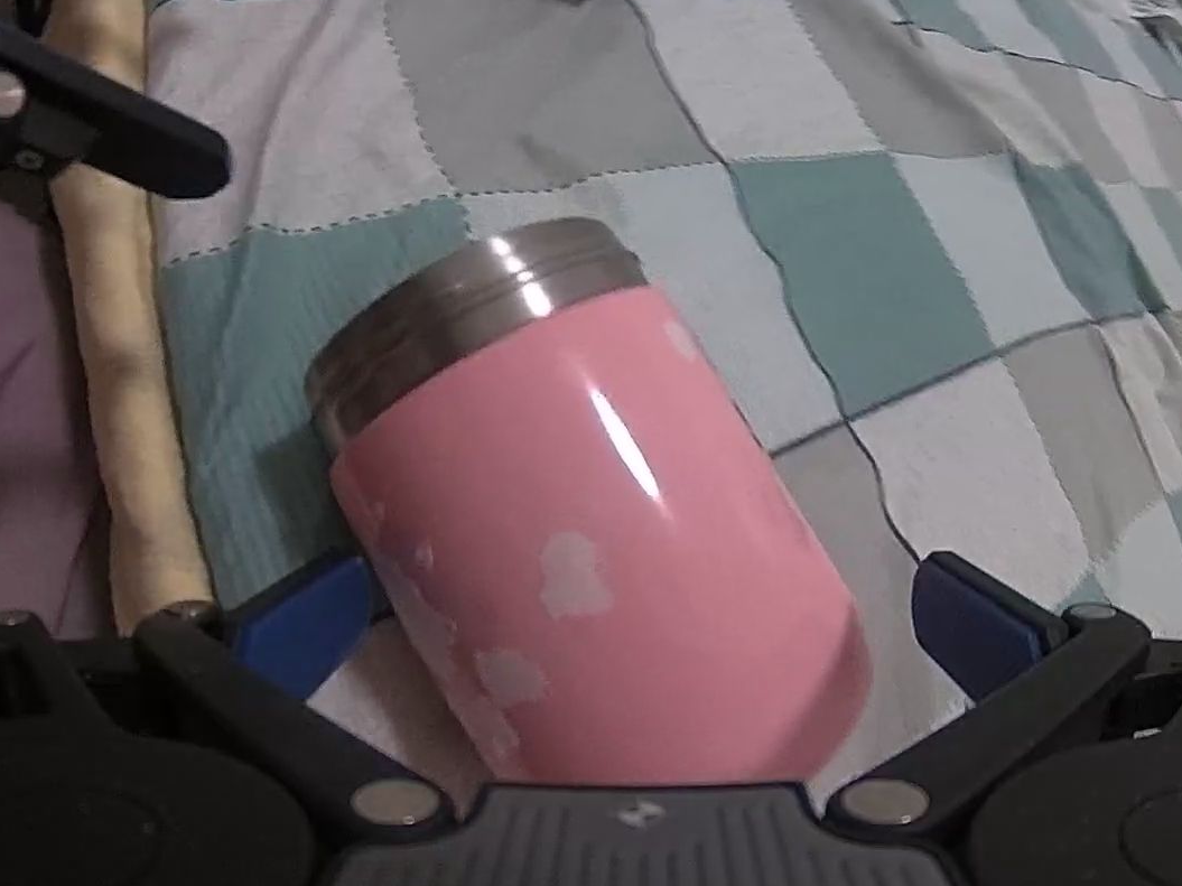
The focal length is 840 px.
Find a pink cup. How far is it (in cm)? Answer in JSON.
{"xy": [607, 580], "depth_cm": 12.9}
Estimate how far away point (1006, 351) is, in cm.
33.5
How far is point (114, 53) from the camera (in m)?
0.20
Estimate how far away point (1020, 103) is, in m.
0.44
